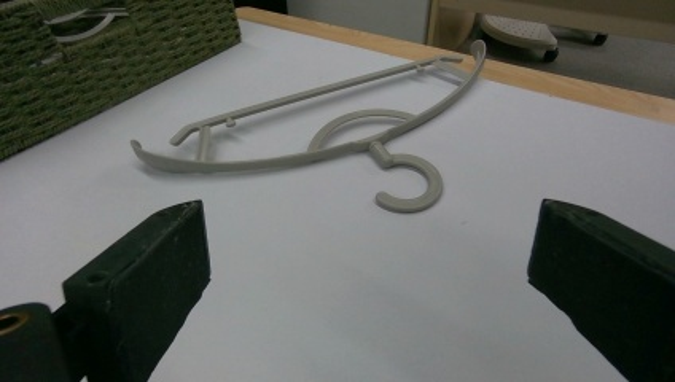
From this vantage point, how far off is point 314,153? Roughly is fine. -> It's roughly 32 cm from the lens.
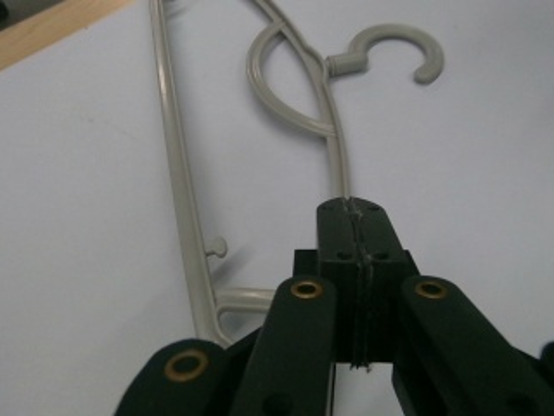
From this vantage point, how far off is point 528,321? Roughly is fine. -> It's roughly 15 cm from the lens.
